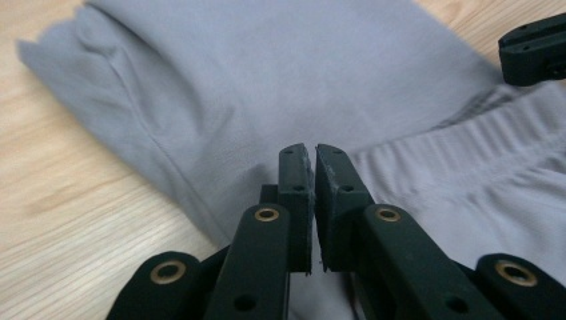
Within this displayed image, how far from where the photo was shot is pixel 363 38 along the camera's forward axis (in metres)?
0.195

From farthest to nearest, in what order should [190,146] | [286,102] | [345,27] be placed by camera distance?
[345,27] > [286,102] > [190,146]

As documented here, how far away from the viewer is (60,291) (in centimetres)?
11.7

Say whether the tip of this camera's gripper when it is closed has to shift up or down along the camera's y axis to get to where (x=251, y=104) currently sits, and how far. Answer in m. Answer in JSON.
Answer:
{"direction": "up", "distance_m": 0.037}

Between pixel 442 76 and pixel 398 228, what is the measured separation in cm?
15.6

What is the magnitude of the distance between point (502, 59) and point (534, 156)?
5.5cm

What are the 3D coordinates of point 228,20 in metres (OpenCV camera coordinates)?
(-0.033, -0.086, 0.177)

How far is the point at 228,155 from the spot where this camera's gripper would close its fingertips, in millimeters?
43

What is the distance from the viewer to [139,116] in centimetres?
13.5

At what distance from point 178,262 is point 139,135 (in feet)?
0.290

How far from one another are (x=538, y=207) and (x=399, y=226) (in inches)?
4.39

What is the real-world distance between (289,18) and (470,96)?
0.402ft

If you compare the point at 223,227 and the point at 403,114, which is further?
the point at 403,114

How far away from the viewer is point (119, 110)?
13.6 cm

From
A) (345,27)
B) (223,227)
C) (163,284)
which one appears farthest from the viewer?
(345,27)

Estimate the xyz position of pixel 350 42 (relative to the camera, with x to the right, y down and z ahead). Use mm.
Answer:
(45, -79, 191)

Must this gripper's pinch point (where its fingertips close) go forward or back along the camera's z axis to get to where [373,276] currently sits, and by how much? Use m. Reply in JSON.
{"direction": "back", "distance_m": 0.045}

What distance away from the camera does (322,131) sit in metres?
0.159

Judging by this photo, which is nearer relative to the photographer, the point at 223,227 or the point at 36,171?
the point at 223,227

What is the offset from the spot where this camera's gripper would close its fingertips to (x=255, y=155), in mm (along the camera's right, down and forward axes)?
(-23, -10, 26)

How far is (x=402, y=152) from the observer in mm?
151

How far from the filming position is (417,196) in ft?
0.426

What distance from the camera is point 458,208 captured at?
5.12 inches

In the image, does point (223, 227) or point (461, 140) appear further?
point (461, 140)

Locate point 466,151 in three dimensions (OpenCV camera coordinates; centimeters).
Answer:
(9.5, -0.5, 14.9)

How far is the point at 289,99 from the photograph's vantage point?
16.4 centimetres
